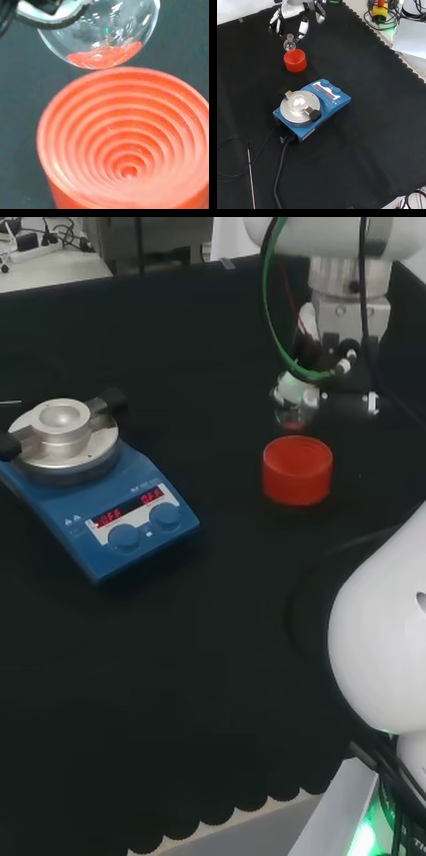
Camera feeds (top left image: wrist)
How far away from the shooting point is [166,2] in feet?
1.172

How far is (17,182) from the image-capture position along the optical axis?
262mm

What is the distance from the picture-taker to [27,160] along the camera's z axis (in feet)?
0.891

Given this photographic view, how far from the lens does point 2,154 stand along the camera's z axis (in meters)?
0.274

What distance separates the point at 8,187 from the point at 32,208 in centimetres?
2.2

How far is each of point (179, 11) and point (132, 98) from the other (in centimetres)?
14.8

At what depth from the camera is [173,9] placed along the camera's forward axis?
13.91 inches

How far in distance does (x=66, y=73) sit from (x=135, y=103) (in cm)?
10.0

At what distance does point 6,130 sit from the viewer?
0.938ft

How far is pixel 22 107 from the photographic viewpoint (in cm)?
29.7

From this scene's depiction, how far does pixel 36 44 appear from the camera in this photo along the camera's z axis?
0.336m

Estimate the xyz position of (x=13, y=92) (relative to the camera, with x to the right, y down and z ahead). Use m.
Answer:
(-0.069, -0.009, 0.306)

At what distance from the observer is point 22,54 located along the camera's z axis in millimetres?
329

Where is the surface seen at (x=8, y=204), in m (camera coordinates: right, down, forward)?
(-0.061, 0.064, 0.253)

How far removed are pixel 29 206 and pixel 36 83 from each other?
10.0 cm

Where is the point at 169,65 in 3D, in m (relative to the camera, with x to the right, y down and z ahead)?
(0.049, -0.030, 0.315)
